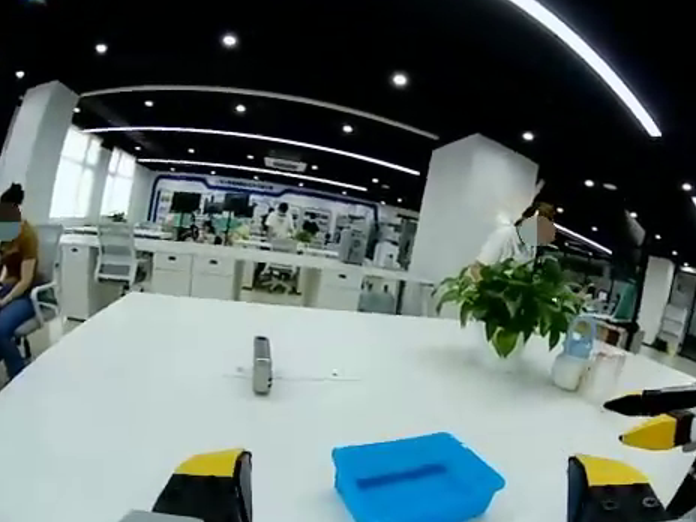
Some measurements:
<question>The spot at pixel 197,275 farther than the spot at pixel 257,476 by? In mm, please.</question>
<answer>2183</answer>
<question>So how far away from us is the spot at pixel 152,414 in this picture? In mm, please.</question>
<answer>363</answer>
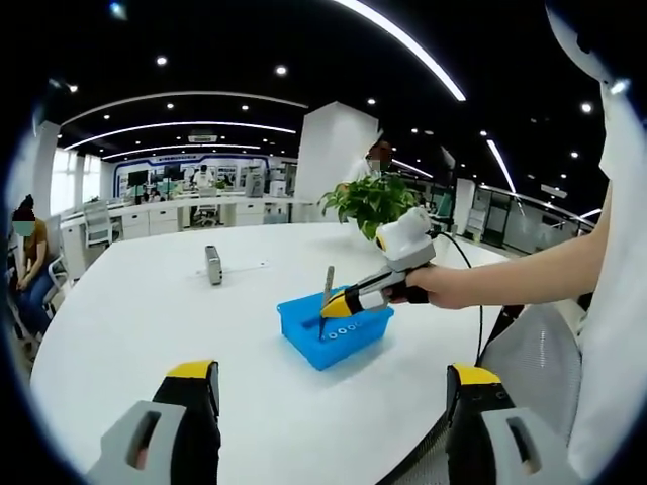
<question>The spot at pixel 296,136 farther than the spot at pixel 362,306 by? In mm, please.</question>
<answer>4725</answer>
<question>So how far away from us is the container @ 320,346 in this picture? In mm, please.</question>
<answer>255</answer>
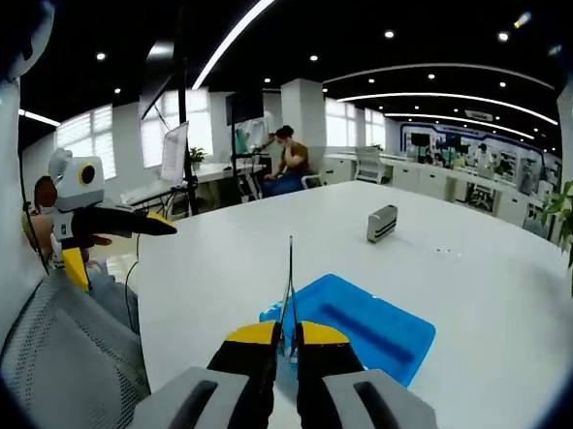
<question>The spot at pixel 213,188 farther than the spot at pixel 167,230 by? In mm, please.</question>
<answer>2459</answer>
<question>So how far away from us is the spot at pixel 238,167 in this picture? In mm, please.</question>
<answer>2261</answer>
